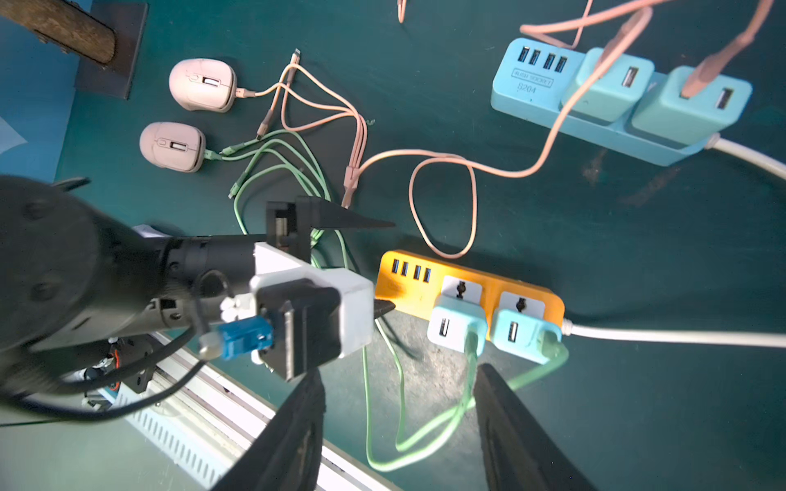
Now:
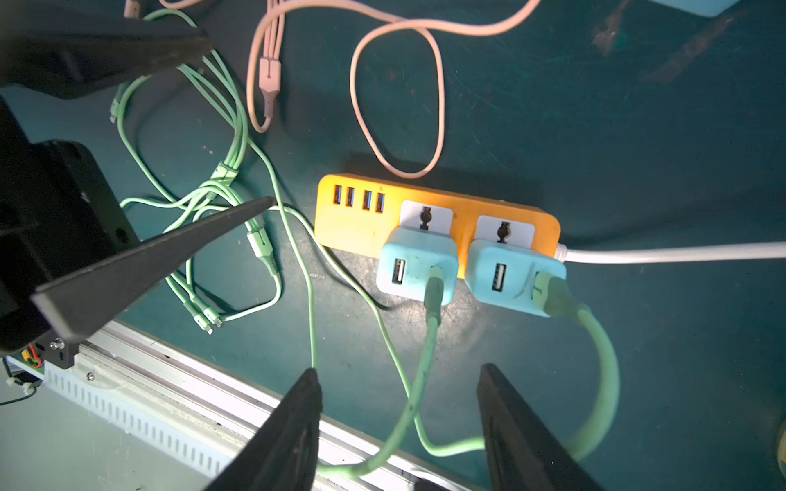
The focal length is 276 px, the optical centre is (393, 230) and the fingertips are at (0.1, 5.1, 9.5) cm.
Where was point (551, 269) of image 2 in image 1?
[548, 327]
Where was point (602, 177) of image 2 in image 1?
[597, 269]
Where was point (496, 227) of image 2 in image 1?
[515, 301]
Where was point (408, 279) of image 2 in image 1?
[450, 334]
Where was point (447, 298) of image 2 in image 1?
[480, 348]
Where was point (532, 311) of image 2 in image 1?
[537, 359]
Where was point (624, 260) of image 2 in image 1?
[619, 337]
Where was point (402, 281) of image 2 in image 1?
[446, 335]
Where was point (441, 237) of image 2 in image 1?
[473, 305]
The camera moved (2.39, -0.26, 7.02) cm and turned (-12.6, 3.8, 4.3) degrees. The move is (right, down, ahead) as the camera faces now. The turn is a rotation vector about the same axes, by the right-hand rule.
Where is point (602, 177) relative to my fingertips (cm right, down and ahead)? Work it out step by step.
In image 1: (597, 269)
Lens distortion: small
Corrected for the turn = (597, 269) rotated by (12.6, -3.8, -4.3) degrees = (570, 194)
Parallax in x = 570 - 602 = -32 px
Pixels from centre = 570 - 393 = 177 px
Depth = (focal length · move right - pixels from centre · move ahead) / parallax = (276 · 2.39 - 177 · 7.02) / (-32) = (659.64 - 1242.54) / (-32) = -582.9 / (-32) = 18.2 cm
Right of the camera ≈ 13.9 cm
Down from the camera ≈ -3.2 cm
From the fingertips = (right, down, depth) - fingertips = (13.9, -3.2, 18.2) - (0.1, 5.1, 9.5) = (13.8, -8.3, 8.7) cm
Would closing now pinch that exact spot? no
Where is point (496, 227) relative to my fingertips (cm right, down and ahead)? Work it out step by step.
In image 1: (515, 301)
Lens distortion: small
Corrected for the turn = (515, 301) rotated by (12.6, -3.8, -4.3) degrees = (493, 230)
Parallax in x = 493 - 496 = -3 px, too small to triangulate
Estimated depth ≈ 16.1 cm
Right of the camera = (x - centre x) · depth / focal length = (496 - 393) · 16.1 / 276 = 6.0 cm
Down from the camera = (y - centre y) · depth / focal length = (227 - 230) · 16.1 / 276 = -0.2 cm
From the fingertips = (right, down, depth) - fingertips = (6.0, -0.2, 16.1) - (0.1, 5.1, 9.5) = (5.9, -5.3, 6.6) cm
Would closing now pinch that exact spot? no
